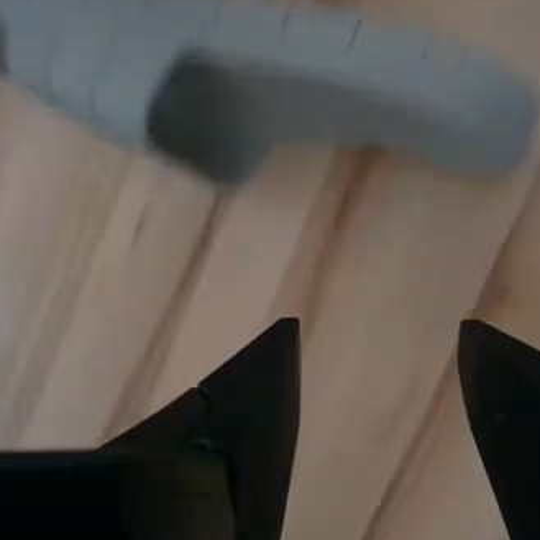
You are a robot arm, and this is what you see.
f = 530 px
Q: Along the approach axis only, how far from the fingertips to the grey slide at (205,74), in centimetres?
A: 10.7
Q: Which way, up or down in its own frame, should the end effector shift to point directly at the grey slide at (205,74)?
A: up
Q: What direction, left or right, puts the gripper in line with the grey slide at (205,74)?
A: left
